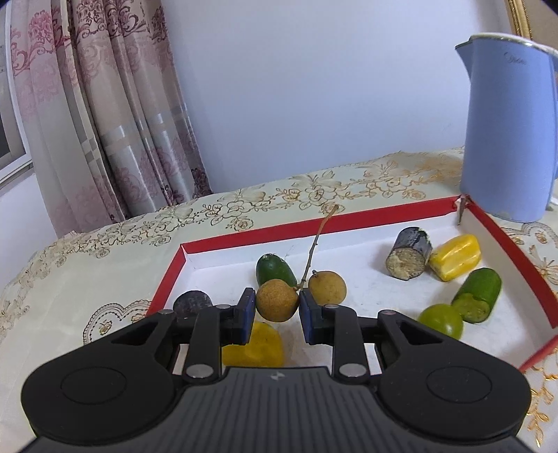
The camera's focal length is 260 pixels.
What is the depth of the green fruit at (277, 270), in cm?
20.9
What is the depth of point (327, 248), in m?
0.257
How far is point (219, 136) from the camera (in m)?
1.059
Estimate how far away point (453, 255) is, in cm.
18.2
